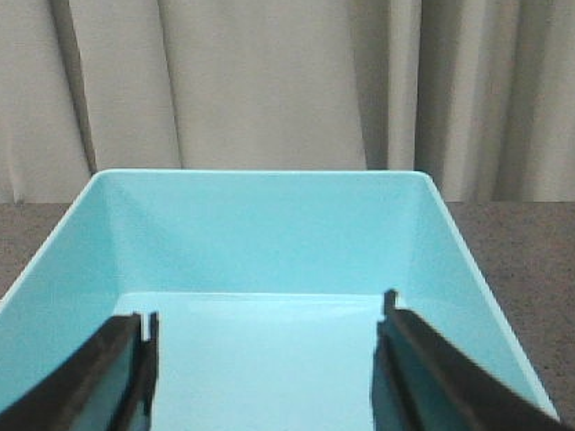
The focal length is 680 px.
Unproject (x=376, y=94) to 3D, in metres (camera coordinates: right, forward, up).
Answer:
(0.087, 0.667, 0.119)

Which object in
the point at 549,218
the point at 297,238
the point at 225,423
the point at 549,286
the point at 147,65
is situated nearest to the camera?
the point at 225,423

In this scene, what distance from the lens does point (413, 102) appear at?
2.176 ft

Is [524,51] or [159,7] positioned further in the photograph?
[524,51]

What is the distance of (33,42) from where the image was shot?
0.61 meters

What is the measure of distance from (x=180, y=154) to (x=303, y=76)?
0.486 ft

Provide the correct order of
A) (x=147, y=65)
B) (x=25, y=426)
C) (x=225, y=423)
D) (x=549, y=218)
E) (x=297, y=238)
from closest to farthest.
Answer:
(x=25, y=426), (x=225, y=423), (x=297, y=238), (x=147, y=65), (x=549, y=218)

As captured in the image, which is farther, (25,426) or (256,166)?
(256,166)

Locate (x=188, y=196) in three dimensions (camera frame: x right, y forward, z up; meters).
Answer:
(-0.072, 0.491, 0.014)

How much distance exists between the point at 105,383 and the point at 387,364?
4.6 cm

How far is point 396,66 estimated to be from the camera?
25.39 inches

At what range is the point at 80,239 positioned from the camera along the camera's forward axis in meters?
0.43

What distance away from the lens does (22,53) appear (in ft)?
2.00

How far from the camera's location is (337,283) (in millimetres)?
519

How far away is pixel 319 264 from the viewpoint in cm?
51.2

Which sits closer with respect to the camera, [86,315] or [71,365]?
[71,365]

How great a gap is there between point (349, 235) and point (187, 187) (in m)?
0.12

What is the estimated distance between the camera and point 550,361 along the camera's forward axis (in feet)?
1.51

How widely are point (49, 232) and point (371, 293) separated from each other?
1.009 ft

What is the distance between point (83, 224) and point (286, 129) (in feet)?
0.90

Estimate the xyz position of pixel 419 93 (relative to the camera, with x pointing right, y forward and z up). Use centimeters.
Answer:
(13.1, 68.0, 12.2)

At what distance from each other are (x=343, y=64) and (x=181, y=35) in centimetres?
15.6

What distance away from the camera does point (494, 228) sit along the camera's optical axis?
0.64 m
